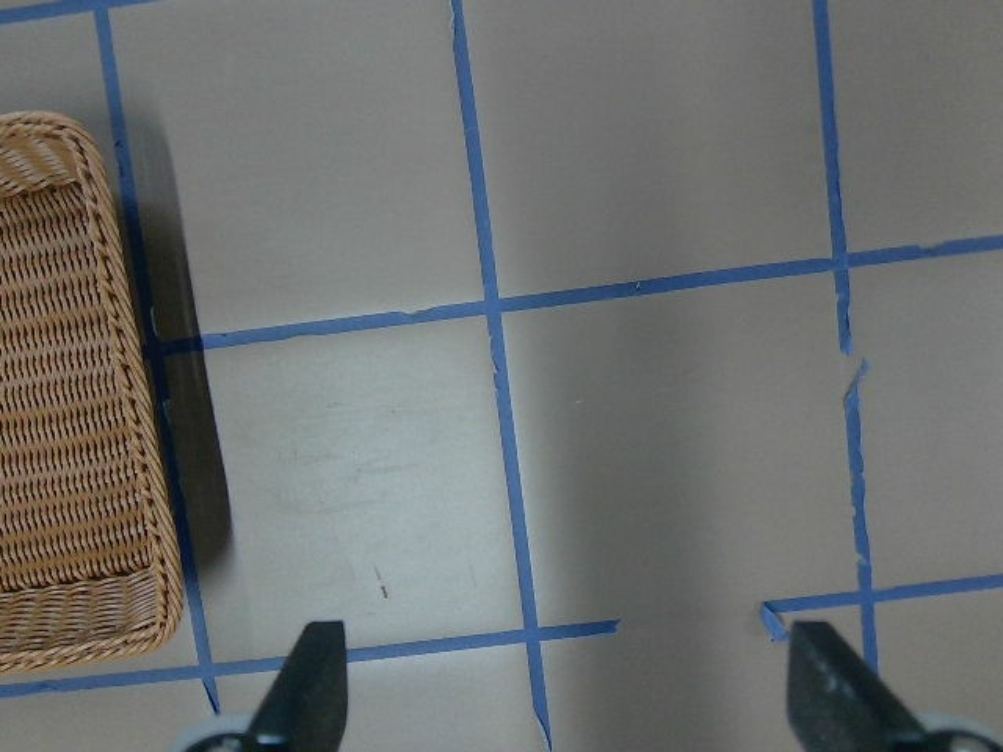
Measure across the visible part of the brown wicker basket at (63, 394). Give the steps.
Physical size ≈ 32.3 cm
Edge pixels: (91, 138), (91, 660)
Size in the image = 660 - 138 = 522 px
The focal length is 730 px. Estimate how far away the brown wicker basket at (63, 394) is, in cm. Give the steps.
Depth = focal length · physical size / size in the image = 730 · 32.3 / 522 = 45.2 cm
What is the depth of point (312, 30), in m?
0.488
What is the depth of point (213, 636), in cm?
52.9
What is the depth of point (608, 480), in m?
0.513
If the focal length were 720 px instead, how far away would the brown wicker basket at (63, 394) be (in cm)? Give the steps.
Depth = focal length · physical size / size in the image = 720 · 32.3 / 522 = 44.6 cm
